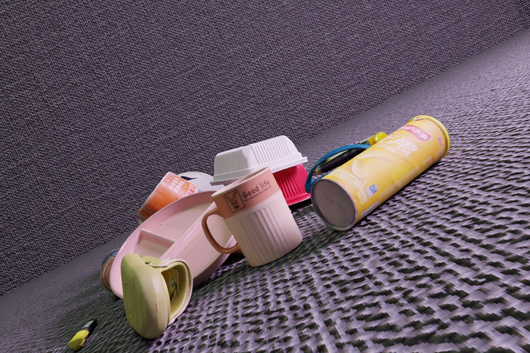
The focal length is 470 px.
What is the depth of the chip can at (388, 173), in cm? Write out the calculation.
Opposite edges: (318, 215), (444, 125)
Actual span across the view ≈ 20.0 cm
Span in the image = √((444 − 318)² + (215 − 125)²) = 155 px
Distance = focal length × actual span / span in the image = 470 × 20.0 / 155 = 60.6 cm
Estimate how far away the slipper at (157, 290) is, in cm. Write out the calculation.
Opposite edges: (152, 256), (152, 338)
Actual span across the view ≈ 9.8 cm
Span in the image = 338 − 256 = 82 px
Distance = focal length × actual span / span in the image = 470 × 9.8 / 82 = 56.2 cm
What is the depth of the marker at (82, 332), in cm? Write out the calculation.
Opposite edges: (95, 319), (71, 349)
Actual span across the view ≈ 5.6 cm
Span in the image = √((95 − 71)² + (349 − 319)²) = 38 px
Distance = focal length × actual span / span in the image = 470 × 5.6 / 38 = 69.3 cm
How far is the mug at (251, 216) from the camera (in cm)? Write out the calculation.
Opposite edges: (230, 184), (267, 264)
Actual span across the view ≈ 11.5 cm
Span in the image = √((267 − 230)² + (264 − 184)²) = 88 px
Distance = focal length × actual span / span in the image = 470 × 11.5 / 88 = 61.4 cm
